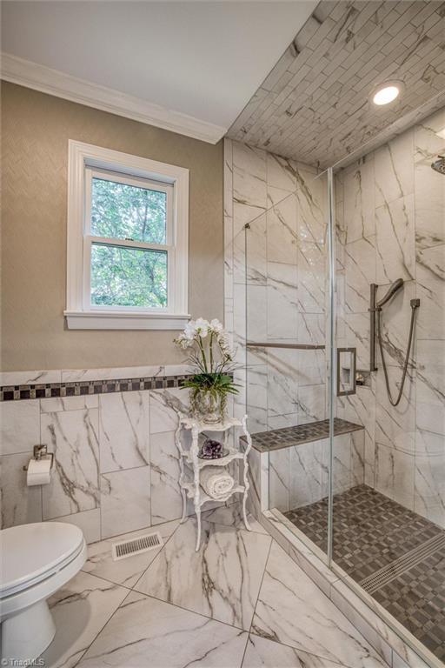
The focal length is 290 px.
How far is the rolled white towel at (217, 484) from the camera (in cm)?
174.9
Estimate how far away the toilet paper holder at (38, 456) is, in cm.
156.4
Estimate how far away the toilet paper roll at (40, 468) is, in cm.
145.1
